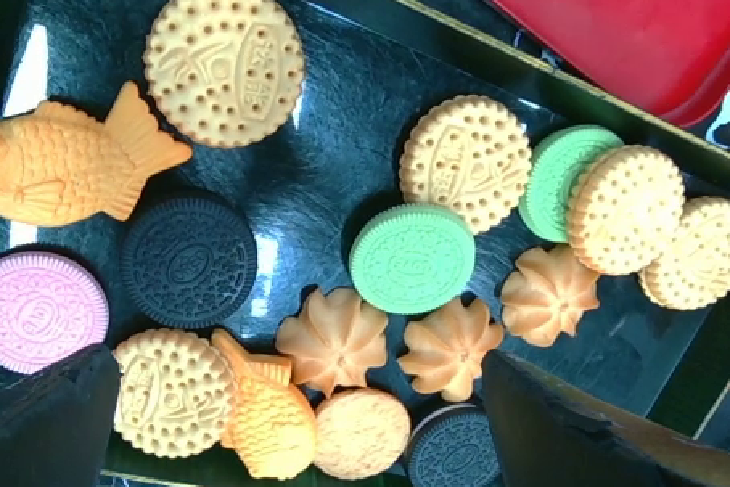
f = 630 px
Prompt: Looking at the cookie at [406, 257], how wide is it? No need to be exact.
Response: 4 centimeters

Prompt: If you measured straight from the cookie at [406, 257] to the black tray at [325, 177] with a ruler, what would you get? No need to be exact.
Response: 4 centimeters

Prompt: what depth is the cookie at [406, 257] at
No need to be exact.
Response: 21 centimeters

